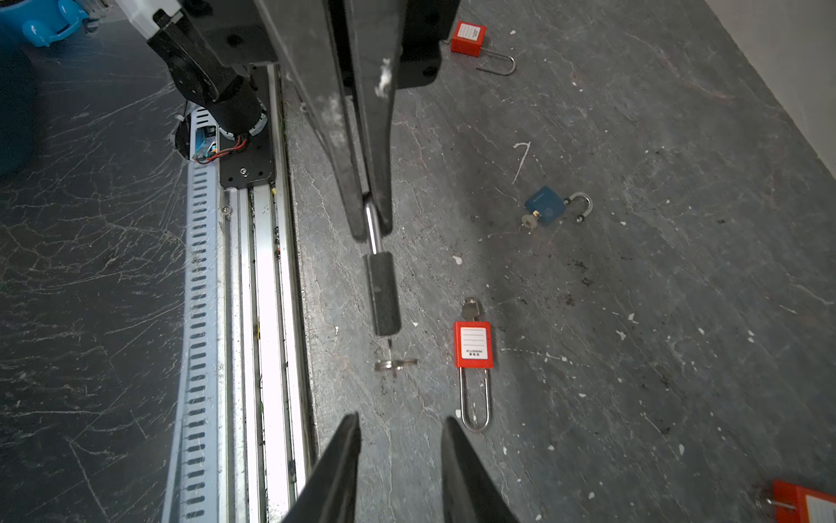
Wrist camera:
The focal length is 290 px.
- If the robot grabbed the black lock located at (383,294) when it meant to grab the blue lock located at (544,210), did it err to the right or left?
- left
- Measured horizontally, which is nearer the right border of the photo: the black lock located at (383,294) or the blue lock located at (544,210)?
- the blue lock
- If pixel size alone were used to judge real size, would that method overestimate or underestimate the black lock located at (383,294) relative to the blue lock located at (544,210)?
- overestimate
